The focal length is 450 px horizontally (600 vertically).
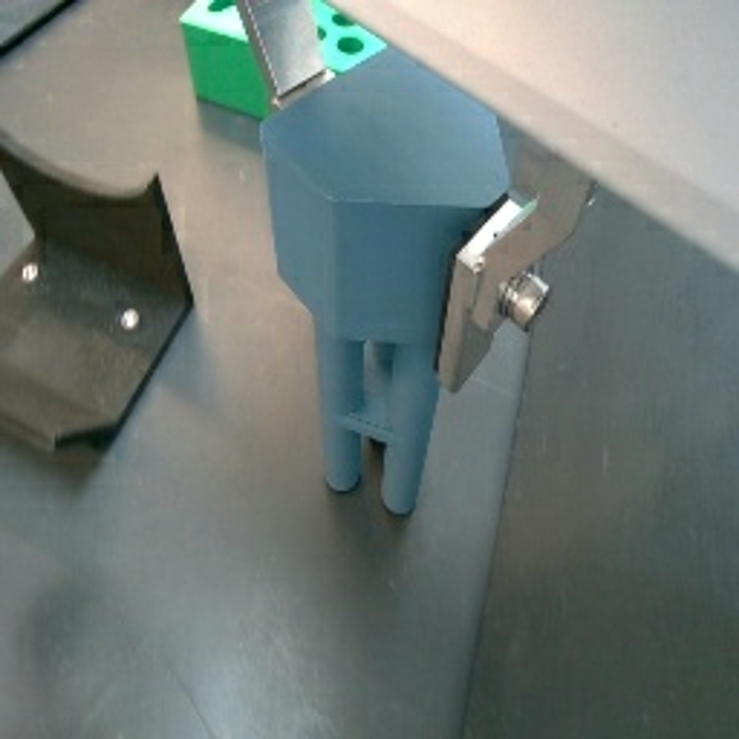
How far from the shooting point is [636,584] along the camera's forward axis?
0.166 metres

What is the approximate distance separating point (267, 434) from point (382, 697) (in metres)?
0.116

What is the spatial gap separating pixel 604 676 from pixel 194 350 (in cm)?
23.9

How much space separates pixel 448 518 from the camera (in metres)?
0.235

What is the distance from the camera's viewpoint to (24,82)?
15.48 inches

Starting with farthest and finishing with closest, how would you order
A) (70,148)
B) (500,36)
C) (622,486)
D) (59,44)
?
(59,44)
(70,148)
(622,486)
(500,36)

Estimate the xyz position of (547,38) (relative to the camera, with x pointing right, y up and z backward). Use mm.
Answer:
(27, 36, -65)

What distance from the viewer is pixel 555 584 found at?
189 mm

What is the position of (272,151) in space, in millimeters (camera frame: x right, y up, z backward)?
(-26, 49, -134)

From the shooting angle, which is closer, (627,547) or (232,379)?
(627,547)

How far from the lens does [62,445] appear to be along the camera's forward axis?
0.211 m

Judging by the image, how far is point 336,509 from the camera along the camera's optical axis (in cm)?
23.4

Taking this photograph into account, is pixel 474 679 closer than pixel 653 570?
No

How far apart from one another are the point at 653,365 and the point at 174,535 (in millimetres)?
239

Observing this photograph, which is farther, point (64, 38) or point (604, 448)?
point (64, 38)

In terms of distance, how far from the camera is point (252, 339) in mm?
280

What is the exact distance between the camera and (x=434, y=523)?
23.3cm

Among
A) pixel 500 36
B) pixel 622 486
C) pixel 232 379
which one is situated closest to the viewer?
pixel 500 36

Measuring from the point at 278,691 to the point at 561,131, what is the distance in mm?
197

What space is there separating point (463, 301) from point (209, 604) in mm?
165

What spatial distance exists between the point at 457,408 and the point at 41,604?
0.223 meters

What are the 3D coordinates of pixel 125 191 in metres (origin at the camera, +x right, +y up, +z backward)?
(-0.127, 0.072, -0.241)

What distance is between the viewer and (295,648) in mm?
205
